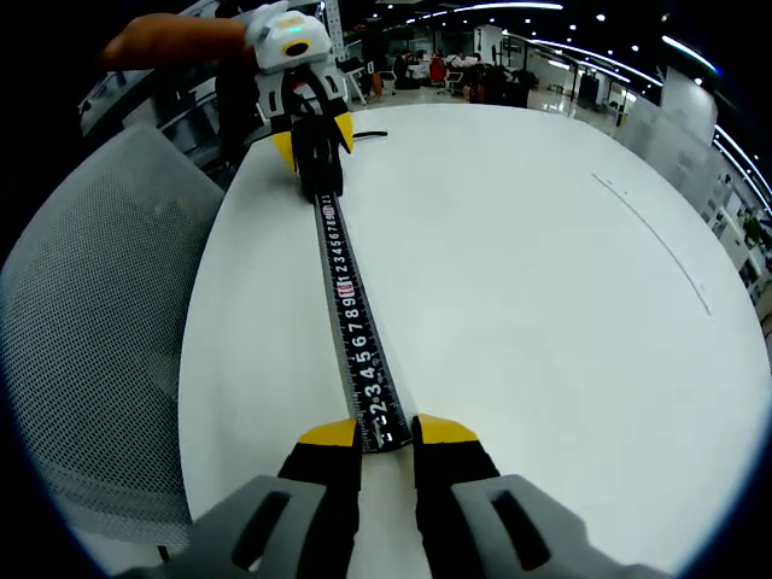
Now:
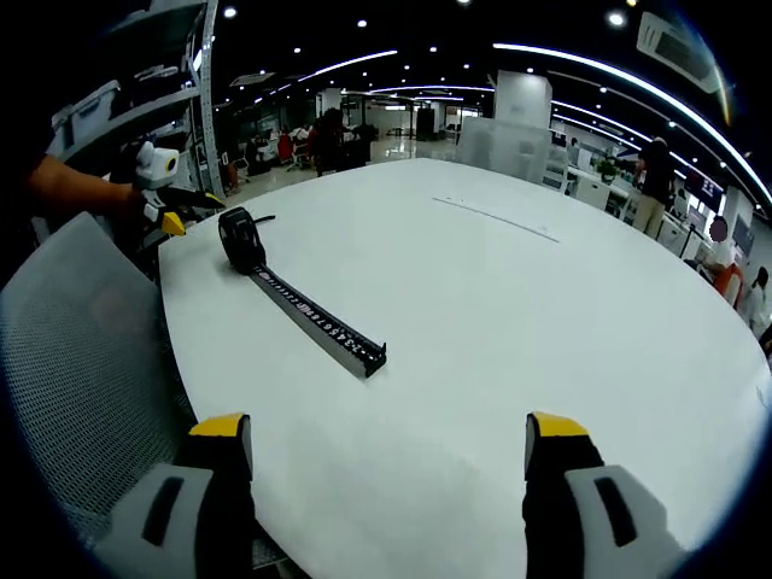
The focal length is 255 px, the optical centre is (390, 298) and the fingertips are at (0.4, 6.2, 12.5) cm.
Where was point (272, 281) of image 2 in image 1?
[331, 223]
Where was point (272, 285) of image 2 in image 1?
[327, 227]
